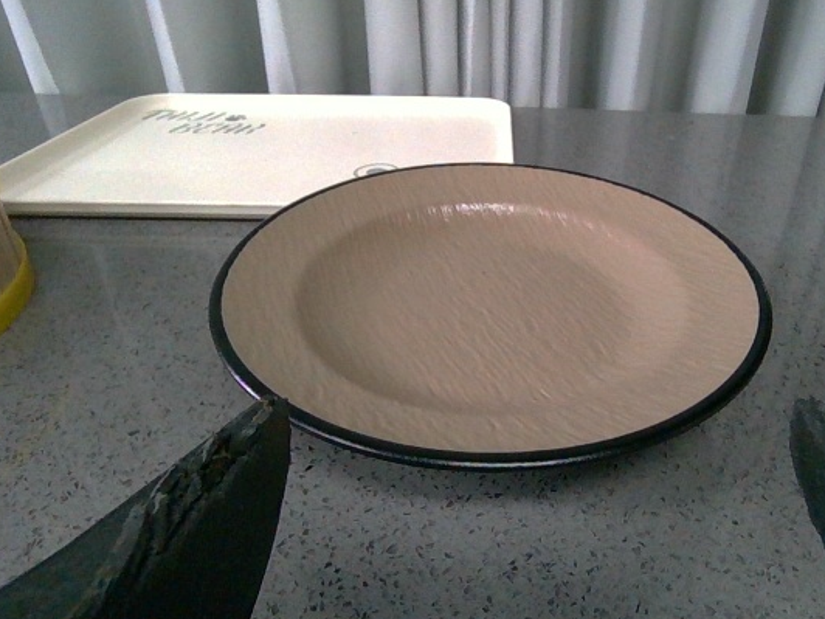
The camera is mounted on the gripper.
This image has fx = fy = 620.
**teleop check: sideways distance from claw to the plate @ (453, 315) in centimeters?**
1.9 cm left

**How far ahead of the fingertips is the plate @ (453, 315), measured along the gripper's pointing direction in centimeters?**
about 16.4 cm

